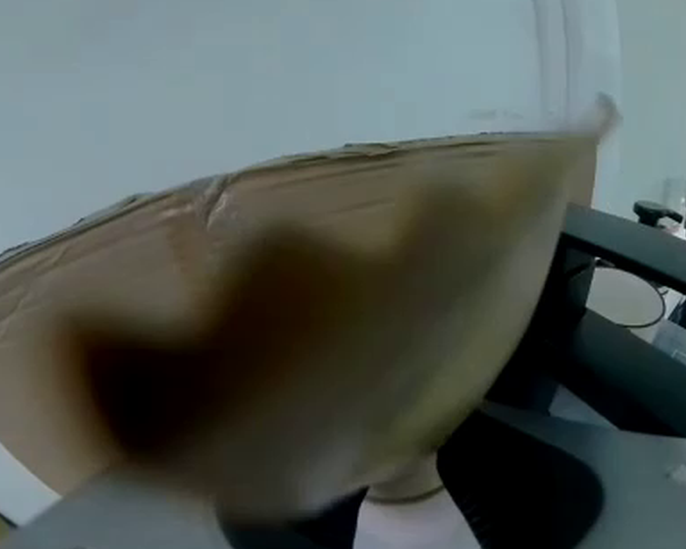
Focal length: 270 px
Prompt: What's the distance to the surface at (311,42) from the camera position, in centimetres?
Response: 13.0

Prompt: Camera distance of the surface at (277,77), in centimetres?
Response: 13.4

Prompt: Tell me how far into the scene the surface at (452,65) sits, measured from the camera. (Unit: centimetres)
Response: 15.1

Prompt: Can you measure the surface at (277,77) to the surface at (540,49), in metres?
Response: 0.227

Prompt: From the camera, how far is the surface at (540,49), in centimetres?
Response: 15.4

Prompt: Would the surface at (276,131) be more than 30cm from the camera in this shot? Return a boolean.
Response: False

